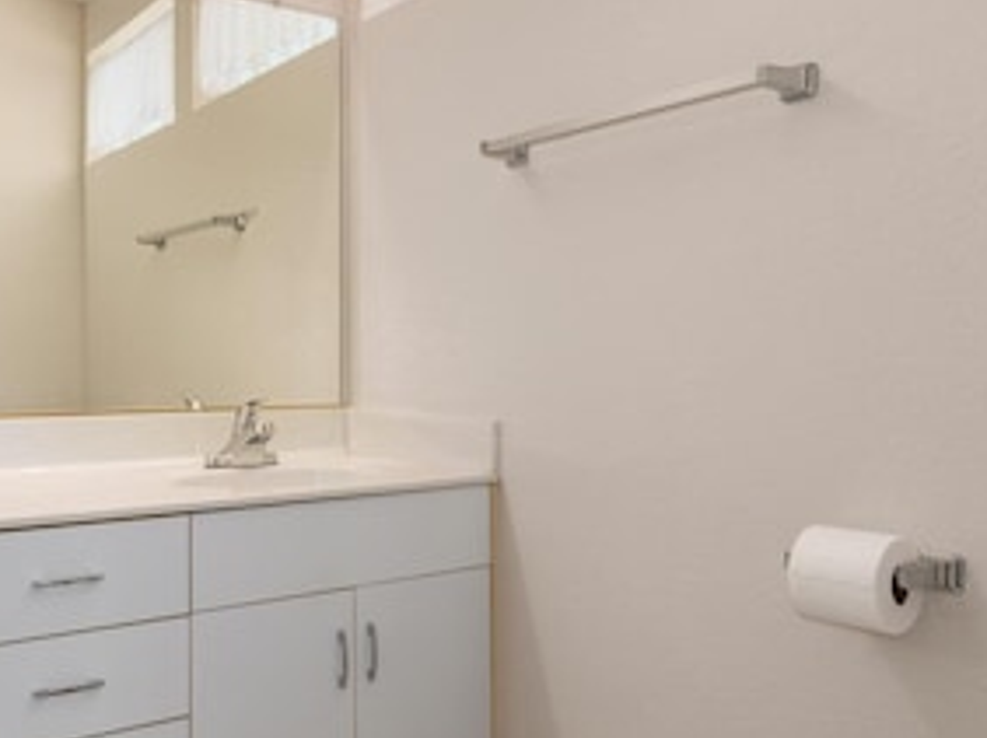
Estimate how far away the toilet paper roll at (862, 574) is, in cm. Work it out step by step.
Edges: (787, 594), (924, 594)
True span ≈ 16.9 cm
Apparent span = 924 - 787 = 137 px
Focal length ≈ 1030 px
Depth = focal length · true span / apparent span = 1030 · 16.9 / 137 = 127.1 cm
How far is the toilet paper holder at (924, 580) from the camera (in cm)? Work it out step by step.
Edges: (891, 579), (967, 572)
True span ≈ 9.5 cm
Apparent span = √((967 - 891)² + (579 - 572)²) = 76 px
Depth = focal length · true span / apparent span = 1030 · 9.5 / 76 = 128.8 cm
